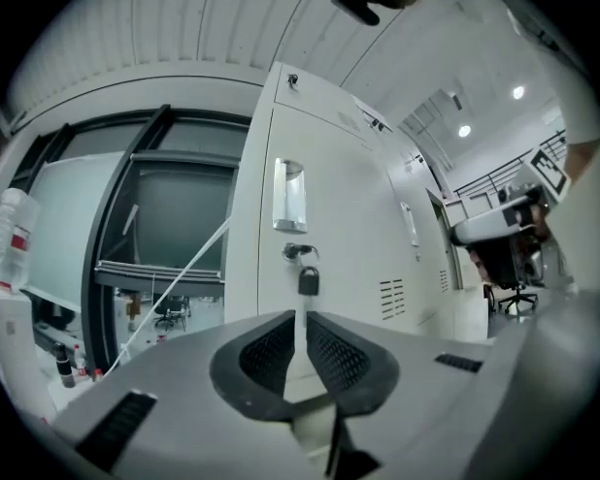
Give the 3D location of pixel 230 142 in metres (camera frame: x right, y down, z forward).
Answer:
(-0.643, -0.909, 1.140)

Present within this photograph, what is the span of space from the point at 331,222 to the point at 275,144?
142mm

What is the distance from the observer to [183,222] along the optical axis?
800 millimetres

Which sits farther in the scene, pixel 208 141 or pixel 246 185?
pixel 208 141

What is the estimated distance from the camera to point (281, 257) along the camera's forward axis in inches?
5.97

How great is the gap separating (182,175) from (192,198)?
0.708 feet

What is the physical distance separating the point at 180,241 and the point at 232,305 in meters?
0.956

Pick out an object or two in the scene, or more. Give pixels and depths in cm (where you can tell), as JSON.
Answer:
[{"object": "metal handle", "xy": [288, 196], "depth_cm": 17.8}, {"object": "black padlock", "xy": [309, 279]}]

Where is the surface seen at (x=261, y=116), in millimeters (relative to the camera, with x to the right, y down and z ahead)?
(-66, -210, 203)

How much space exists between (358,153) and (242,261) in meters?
0.320

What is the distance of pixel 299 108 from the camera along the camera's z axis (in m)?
0.256

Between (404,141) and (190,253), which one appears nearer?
(404,141)

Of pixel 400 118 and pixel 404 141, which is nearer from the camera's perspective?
pixel 404 141

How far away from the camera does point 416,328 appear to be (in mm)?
215

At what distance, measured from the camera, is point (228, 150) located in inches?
43.57

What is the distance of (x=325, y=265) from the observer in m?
0.172

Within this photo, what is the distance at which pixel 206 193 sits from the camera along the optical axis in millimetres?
888

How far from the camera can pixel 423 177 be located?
493 millimetres
